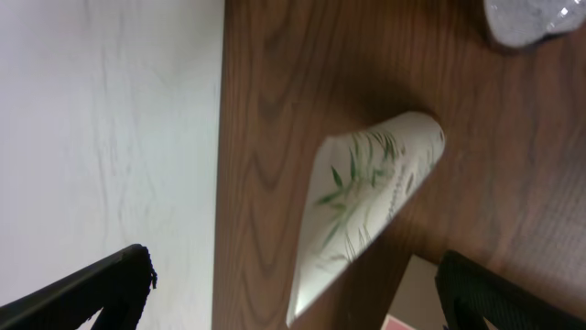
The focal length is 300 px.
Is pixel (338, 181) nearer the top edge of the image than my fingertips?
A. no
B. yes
B
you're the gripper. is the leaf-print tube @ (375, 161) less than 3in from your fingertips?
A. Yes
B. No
A
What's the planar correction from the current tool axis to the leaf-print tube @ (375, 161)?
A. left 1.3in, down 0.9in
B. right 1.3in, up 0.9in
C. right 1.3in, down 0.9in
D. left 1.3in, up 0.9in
B
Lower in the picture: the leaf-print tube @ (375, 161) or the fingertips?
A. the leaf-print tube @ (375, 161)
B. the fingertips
B
